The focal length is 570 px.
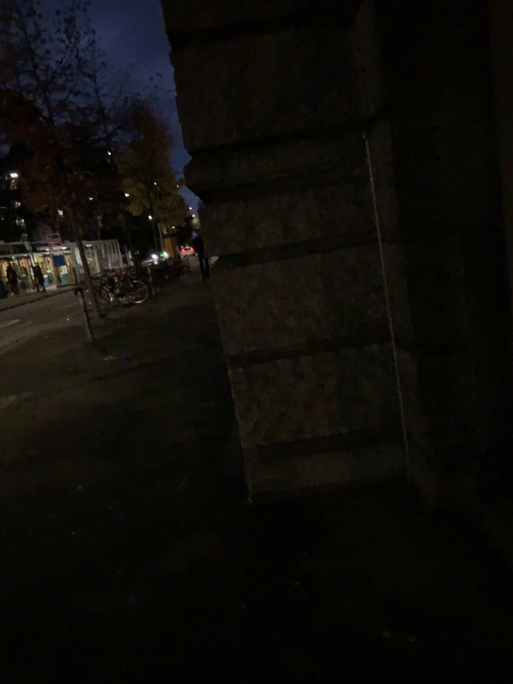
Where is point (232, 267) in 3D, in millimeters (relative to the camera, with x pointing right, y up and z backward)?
(-112, 330, -2797)

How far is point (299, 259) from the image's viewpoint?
9.20 ft

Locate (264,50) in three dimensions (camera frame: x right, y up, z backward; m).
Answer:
(0.04, 1.31, -2.64)

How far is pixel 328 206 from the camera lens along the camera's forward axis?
2760 millimetres

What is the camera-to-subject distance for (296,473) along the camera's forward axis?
3027 mm

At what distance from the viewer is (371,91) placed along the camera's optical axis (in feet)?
8.68

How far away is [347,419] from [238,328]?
749 mm

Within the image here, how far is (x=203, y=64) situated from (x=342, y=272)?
46.2 inches

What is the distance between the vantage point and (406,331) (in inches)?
102

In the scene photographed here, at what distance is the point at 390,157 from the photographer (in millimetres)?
2344

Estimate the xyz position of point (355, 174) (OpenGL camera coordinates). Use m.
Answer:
(0.48, 0.77, -2.73)

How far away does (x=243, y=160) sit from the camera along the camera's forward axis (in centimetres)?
271

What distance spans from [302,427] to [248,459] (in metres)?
0.34

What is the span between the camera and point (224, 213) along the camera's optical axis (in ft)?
9.04

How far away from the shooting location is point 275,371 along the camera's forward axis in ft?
9.60
